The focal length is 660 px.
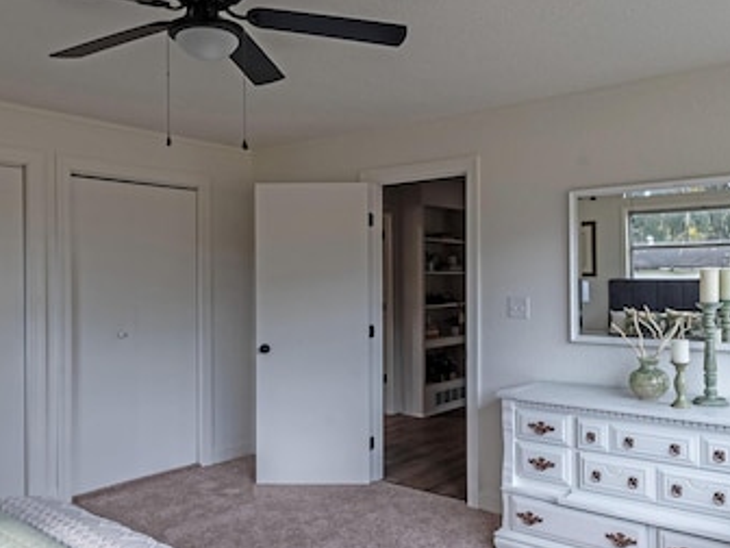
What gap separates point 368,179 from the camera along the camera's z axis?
4.29 meters

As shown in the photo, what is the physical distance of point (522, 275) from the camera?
3.53 m

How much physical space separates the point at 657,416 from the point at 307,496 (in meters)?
2.16

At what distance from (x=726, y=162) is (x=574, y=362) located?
1.19 meters

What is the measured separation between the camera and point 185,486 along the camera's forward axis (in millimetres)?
4149

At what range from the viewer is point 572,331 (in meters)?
3.31

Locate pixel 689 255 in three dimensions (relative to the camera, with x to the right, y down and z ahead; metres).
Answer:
(1.50, -0.09, 2.93)

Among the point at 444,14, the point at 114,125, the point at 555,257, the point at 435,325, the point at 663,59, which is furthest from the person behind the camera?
the point at 435,325

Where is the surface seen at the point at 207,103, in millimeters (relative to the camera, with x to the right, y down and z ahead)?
(-841, -922, 3658)

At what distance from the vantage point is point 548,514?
2887 mm

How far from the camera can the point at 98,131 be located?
4.13m

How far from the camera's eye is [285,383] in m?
4.29

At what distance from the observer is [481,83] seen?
3206 millimetres

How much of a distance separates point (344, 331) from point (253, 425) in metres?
1.23

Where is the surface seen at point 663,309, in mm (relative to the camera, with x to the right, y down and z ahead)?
(1419, 170, 3028)

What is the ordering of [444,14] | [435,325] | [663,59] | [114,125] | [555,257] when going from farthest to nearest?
[435,325], [114,125], [555,257], [663,59], [444,14]

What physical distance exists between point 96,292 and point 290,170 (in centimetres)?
152

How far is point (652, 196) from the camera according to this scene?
305 centimetres

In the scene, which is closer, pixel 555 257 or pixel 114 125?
pixel 555 257

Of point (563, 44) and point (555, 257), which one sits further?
point (555, 257)

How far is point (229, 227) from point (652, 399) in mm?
3108

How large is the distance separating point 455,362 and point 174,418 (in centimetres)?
301

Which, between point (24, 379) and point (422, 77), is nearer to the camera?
point (422, 77)
